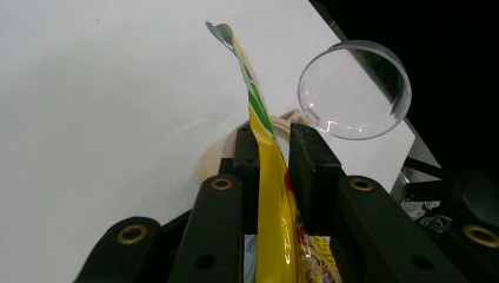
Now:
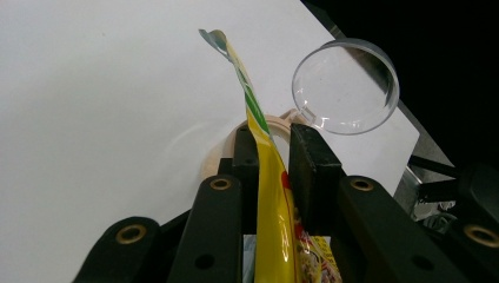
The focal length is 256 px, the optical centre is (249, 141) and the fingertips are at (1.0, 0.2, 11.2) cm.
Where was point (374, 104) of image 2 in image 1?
[381, 110]
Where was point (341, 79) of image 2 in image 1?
[349, 82]
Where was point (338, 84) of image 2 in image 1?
[345, 87]
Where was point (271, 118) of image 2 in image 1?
[274, 119]
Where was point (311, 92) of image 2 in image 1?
[317, 94]
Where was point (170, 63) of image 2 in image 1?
[168, 54]
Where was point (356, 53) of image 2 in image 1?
[367, 56]
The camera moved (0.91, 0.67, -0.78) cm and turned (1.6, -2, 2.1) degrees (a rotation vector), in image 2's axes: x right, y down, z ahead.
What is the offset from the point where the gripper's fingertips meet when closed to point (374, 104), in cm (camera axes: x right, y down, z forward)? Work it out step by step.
In image 1: (381, 110)
Lens distortion: small
Without the rotation = (381, 110) rotated by (-1.6, 2, -2.1) degrees = (391, 112)
Disparity in x = 391 - 374 = 17 px
Pixels from centre = 391 - 249 = 142 px
Depth = (focal length · move right - pixels from centre · move ahead) / disparity = (256 · 0.91 - 142 · (-0.78)) / 17 = (232.96 - (-110.76)) / 17 = 343.72 / 17 = 20.2 cm
Right of the camera = (x - centre x) · depth / focal length = (374 - 249) · 20.2 / 256 = 9.9 cm
Down from the camera = (y - centre y) · depth / focal length = (104 - 141) · 20.2 / 256 = -2.9 cm
From the fingertips = (right, down, depth) - fingertips = (9.9, -2.9, 20.2) - (1.0, 0.2, 11.2) = (8.9, -3.1, 9.0) cm
Would the fingertips close on that exact spot? no
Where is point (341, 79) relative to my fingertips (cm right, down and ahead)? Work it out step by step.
In image 1: (349, 82)
Lens distortion: small
Without the rotation = (349, 82) rotated by (-1.6, 2, -2.1) degrees = (357, 85)
Disparity in x = 357 - 341 = 16 px
Pixels from centre = 357 - 249 = 108 px
Depth = (focal length · move right - pixels from centre · move ahead) / disparity = (256 · 0.91 - 108 · (-0.78)) / 16 = (232.96 - (-84.24)) / 16 = 317.2 / 16 = 19.8 cm
Right of the camera = (x - centre x) · depth / focal length = (341 - 249) · 19.8 / 256 = 7.1 cm
Down from the camera = (y - centre y) · depth / focal length = (79 - 141) · 19.8 / 256 = -4.8 cm
From the fingertips = (right, down, depth) - fingertips = (7.1, -4.8, 19.8) - (1.0, 0.2, 11.2) = (6.1, -5.0, 8.6) cm
Would the fingertips close on that exact spot? no
